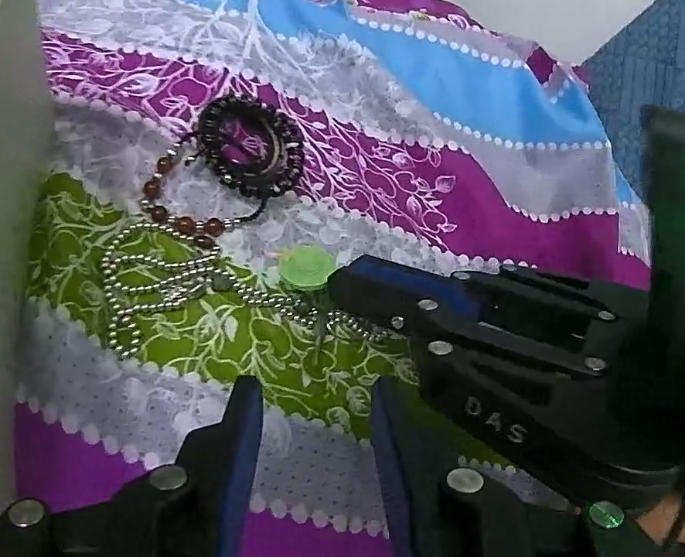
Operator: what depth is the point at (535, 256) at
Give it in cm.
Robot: approximately 28.3 cm
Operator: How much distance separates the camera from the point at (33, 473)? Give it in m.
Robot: approximately 0.135 m
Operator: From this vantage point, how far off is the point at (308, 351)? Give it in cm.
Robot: approximately 20.4 cm
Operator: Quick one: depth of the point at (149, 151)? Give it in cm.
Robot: approximately 20.6 cm
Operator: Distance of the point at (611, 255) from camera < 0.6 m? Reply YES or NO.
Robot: YES
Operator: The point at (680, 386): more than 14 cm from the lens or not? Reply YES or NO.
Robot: NO
